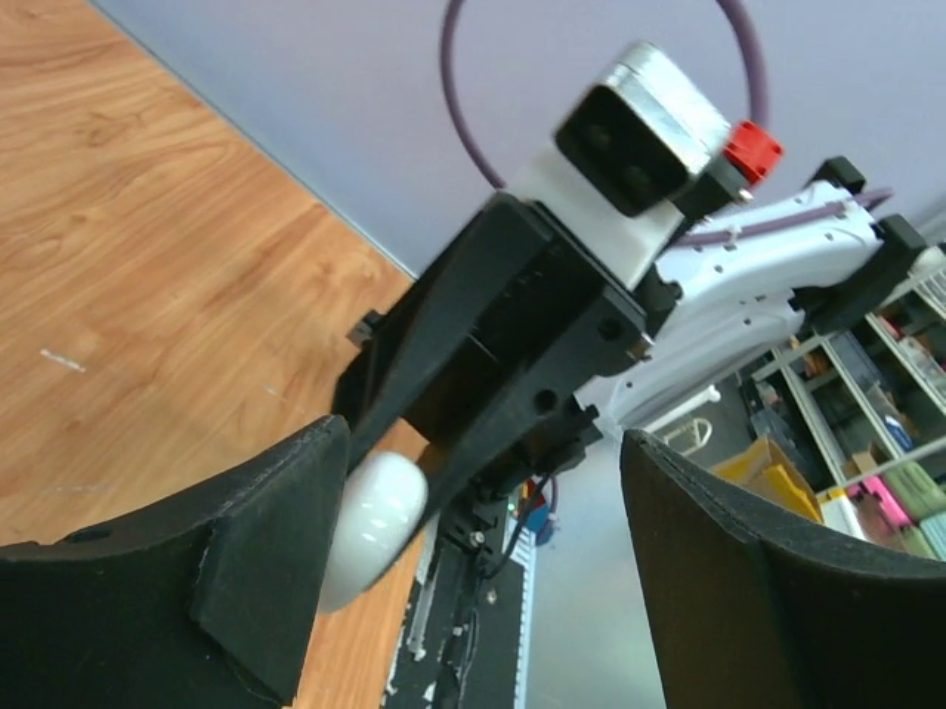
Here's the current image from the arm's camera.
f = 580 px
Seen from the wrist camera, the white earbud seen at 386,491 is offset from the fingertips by 25 mm to the left.
